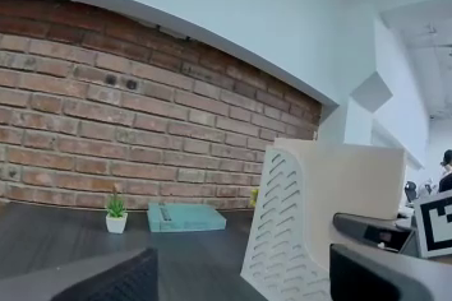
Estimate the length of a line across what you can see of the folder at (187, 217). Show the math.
Actual size ~ 25.4 cm
Endpoints: (148, 217), (224, 217)
Size in the image = 224 - 148 = 76 px
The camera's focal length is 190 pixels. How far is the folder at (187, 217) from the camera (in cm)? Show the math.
Depth = focal length * actual size / size in the image = 190 * 25.4 / 76 = 63.5 cm
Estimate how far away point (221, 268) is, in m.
0.417
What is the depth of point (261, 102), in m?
0.915
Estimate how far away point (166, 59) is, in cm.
63.0
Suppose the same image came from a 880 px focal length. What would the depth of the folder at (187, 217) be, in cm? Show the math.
Depth = focal length * actual size / size in the image = 880 * 25.4 / 76 = 294.1 cm
